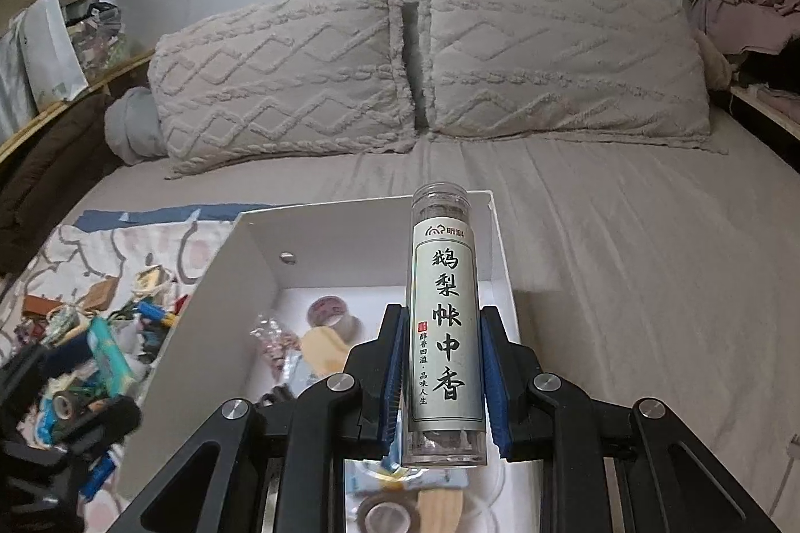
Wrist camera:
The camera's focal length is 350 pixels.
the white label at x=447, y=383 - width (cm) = 2
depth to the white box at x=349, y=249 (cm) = 35
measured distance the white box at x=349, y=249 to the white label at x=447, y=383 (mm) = 281
